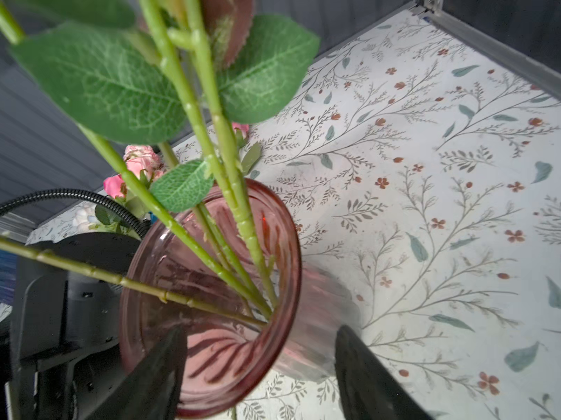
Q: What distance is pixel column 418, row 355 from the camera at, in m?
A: 0.240
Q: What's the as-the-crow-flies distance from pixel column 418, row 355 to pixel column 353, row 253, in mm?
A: 110
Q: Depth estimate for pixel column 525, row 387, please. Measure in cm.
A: 21.1
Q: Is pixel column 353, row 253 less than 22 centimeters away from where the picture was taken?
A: No.
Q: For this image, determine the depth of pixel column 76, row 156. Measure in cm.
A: 56.3
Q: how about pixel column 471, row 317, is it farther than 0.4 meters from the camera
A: No.
